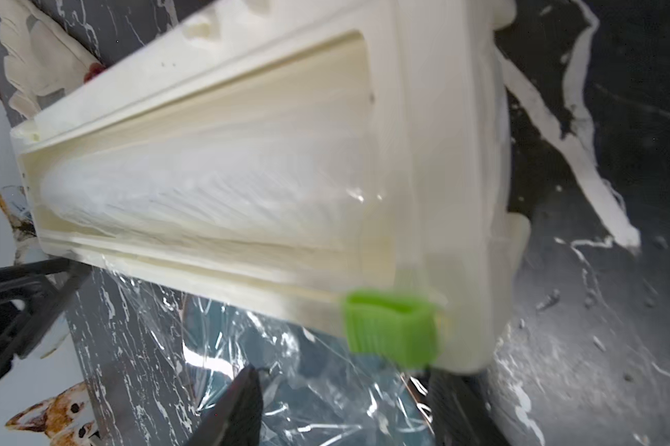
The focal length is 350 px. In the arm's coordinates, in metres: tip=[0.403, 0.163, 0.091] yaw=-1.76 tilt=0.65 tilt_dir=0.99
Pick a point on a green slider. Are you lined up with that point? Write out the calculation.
Green slider: pixel (390, 328)
Going straight down, the gripper lands at: (451, 271)
Offset right in the image ≈ 0.015 m, ignoring height (the point only appears left of the landing spot because of the viewpoint)
Offset up in the image ≈ 0.025 m, ignoring height (the point only appears below the landing spot because of the viewpoint)
Image right, in the arm's axes = (cos(yaw), sin(yaw)) = (cos(-1.76), sin(-1.76)) = (-0.188, -0.982)
Image up, in the arm's axes = (-sin(yaw), cos(yaw)) = (0.982, -0.188)
Move = offset right · image right + offset up · image up = 0.015 · (-0.188, -0.982) + 0.025 · (0.982, -0.188) = (0.022, -0.019) m
Goal = tip + move = (0.403, 0.163) + (0.022, -0.019) = (0.425, 0.144) m
Distance to move = √(0.022² + (-0.019)²) = 0.029 m
Lined up (within 0.02 m)? 0.029 ≥ 0.02, so no
